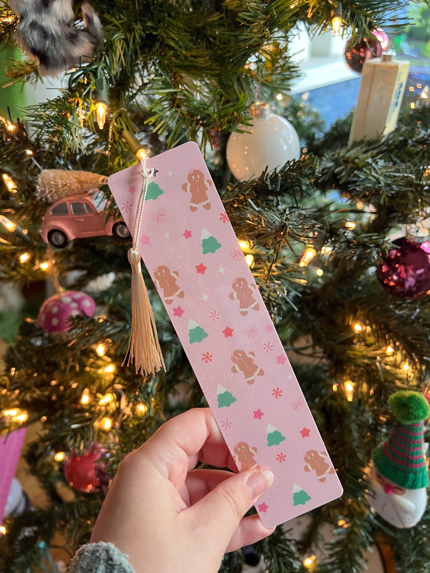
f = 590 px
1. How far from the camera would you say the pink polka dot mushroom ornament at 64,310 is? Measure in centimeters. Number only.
64
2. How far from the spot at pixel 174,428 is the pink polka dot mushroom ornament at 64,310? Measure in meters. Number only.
0.23
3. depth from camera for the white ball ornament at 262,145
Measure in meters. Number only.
0.56
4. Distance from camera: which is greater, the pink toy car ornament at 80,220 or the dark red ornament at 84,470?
dark red ornament
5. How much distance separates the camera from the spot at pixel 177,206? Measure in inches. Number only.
19
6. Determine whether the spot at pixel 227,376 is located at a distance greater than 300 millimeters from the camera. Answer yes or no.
Yes
